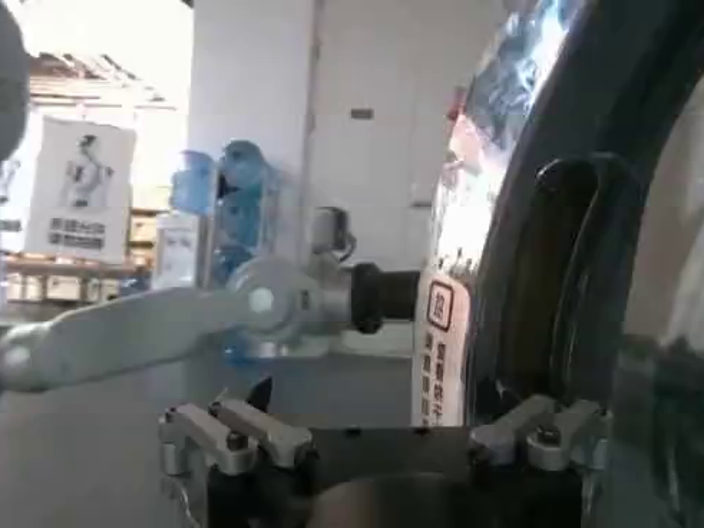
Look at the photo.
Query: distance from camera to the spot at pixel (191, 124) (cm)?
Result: Its depth is about 402.6 centimeters.
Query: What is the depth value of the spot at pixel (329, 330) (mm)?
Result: Approximately 490 millimeters.
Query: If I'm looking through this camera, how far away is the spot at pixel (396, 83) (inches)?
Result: 151.9 inches or so.
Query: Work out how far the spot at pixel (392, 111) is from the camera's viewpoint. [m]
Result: Somewhere near 3.855 meters.
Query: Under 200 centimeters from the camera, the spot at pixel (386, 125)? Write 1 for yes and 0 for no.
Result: 0
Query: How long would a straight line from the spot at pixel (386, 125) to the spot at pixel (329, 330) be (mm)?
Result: I'd say 3582 millimeters.
